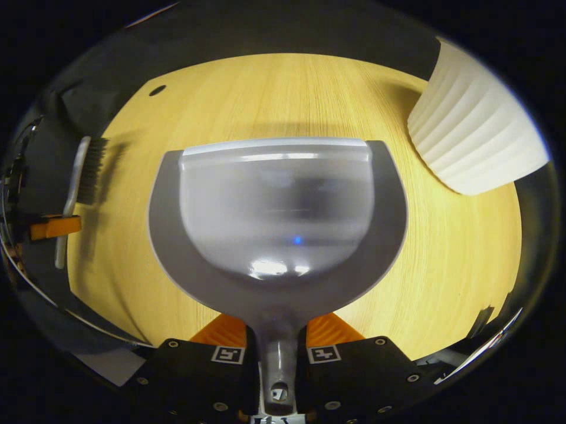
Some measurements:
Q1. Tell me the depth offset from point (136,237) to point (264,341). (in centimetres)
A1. -14 centimeters.

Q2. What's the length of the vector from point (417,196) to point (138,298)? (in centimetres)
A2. 43 centimeters.

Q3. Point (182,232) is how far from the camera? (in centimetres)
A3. 14 centimeters.

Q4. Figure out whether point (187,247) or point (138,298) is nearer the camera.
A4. Point (187,247).

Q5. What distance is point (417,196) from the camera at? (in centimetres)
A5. 20 centimeters.

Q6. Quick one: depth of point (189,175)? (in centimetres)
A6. 16 centimeters.

